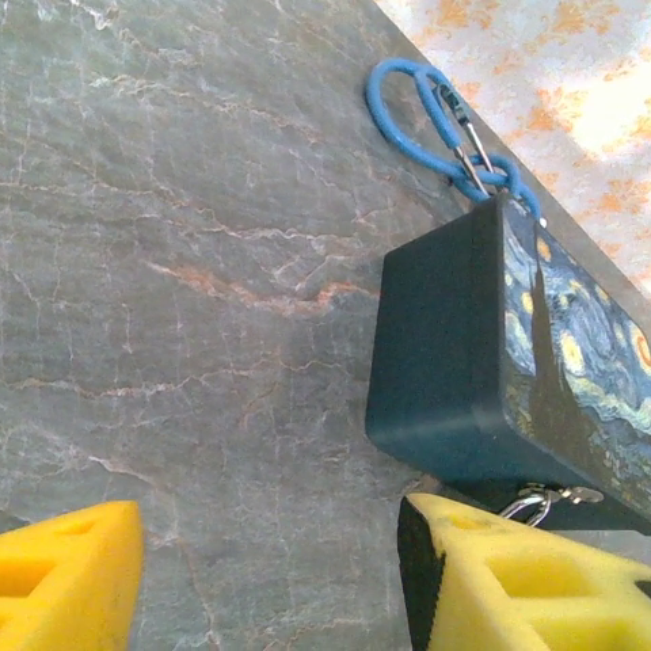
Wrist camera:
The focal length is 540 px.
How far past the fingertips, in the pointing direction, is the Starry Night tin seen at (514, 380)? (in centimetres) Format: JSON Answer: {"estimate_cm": 11.8}
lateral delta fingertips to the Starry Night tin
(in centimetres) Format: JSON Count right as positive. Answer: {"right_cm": 10.0}
